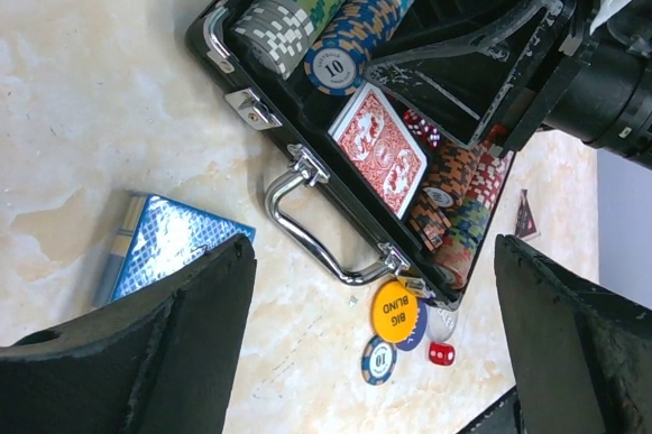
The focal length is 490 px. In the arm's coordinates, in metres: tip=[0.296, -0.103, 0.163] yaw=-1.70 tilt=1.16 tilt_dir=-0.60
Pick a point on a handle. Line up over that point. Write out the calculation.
Handle: at (308, 173)
Spot straight below the gripper: (181, 238)
Error right in the picture ≈ 0.072 m
Error up in the picture ≈ 0.038 m
Picture right, in the arm's axes = (cos(yaw), sin(yaw)) = (cos(-1.70), sin(-1.70)) = (-0.129, -0.992)
Picture up, in the arm's axes = (-sin(yaw), cos(yaw)) = (0.992, -0.129)
Move = error right × picture right + error up × picture up = 0.072 × (-0.129, -0.992) + 0.038 × (0.992, -0.129) = (0.028, -0.076) m
Target = tip + move = (0.296, -0.103) + (0.028, -0.076) = (0.324, -0.179) m
Distance to move = √(0.028² + (-0.076)²) = 0.081 m
Lined up to begin with (within 0.02 m)? 0.081 ≥ 0.02, so no
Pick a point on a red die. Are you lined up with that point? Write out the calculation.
Red die: at (440, 351)
Spot straight below the gripper: (181, 238)
Error right in the picture ≈ 0.253 m
Error up in the picture ≈ -0.105 m
Picture right, in the arm's axes = (cos(yaw), sin(yaw)) = (cos(-1.70), sin(-1.70)) = (-0.129, -0.992)
Picture up, in the arm's axes = (-sin(yaw), cos(yaw)) = (0.992, -0.129)
Move = error right × picture right + error up × picture up = 0.253 × (-0.129, -0.992) + (-0.105) × (0.992, -0.129) = (-0.137, -0.237) m
Target = tip + move = (0.296, -0.103) + (-0.137, -0.237) = (0.159, -0.340) m
Distance to move = √((-0.137)² + (-0.237)²) = 0.274 m
Lined up (within 0.02 m)? 0.274 ≥ 0.02, so no
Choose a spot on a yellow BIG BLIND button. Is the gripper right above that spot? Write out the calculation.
Yellow BIG BLIND button: at (394, 304)
Spot straight below the gripper: (181, 238)
Error right in the picture ≈ 0.190 m
Error up in the picture ≈ -0.056 m
Picture right, in the arm's axes = (cos(yaw), sin(yaw)) = (cos(-1.70), sin(-1.70)) = (-0.129, -0.992)
Picture up, in the arm's axes = (-sin(yaw), cos(yaw)) = (0.992, -0.129)
Move = error right × picture right + error up × picture up = 0.190 × (-0.129, -0.992) + (-0.056) × (0.992, -0.129) = (-0.080, -0.181) m
Target = tip + move = (0.296, -0.103) + (-0.080, -0.181) = (0.216, -0.284) m
Distance to move = √((-0.080)² + (-0.181)²) = 0.198 m
Lined up (within 0.02 m)? 0.198 ≥ 0.02, so no
